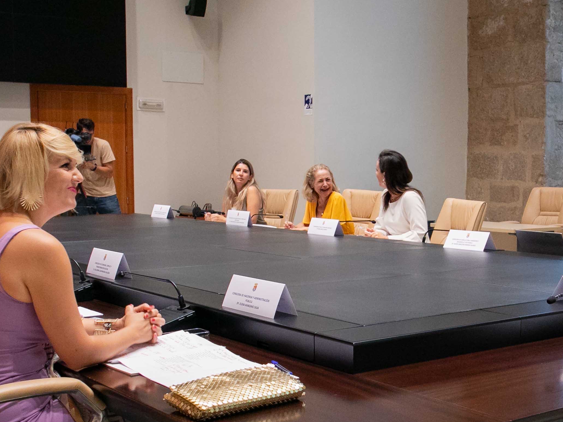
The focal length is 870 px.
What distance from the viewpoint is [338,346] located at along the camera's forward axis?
2.00m

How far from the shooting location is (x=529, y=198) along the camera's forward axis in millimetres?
6972

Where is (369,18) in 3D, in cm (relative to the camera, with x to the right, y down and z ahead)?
(81, -174, 801)

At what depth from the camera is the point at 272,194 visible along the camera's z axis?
677 cm

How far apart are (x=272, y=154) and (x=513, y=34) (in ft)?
8.33

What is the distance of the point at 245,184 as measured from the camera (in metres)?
6.64

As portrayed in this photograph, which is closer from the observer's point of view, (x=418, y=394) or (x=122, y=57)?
(x=418, y=394)

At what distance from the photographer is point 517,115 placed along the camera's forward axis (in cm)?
818

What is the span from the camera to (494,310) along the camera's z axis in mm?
2303

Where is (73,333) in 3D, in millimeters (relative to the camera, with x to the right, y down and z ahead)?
(-457, 273, 1972)

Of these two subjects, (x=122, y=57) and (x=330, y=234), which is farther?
(x=122, y=57)

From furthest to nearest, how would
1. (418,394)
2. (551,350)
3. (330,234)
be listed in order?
(330,234), (551,350), (418,394)

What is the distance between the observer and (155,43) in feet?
29.2

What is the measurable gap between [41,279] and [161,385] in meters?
0.35

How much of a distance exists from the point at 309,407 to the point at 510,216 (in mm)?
6935

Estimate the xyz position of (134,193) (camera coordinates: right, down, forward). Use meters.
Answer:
(-1.45, -0.17, 8.95)

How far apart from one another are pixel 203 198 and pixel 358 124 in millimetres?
2110

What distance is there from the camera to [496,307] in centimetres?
235

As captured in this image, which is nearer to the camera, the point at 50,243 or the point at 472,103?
the point at 50,243

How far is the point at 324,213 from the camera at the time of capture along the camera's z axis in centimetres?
592

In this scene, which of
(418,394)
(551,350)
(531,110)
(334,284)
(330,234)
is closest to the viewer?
(418,394)

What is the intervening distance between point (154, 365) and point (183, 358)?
7cm

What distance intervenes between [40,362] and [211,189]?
732 centimetres
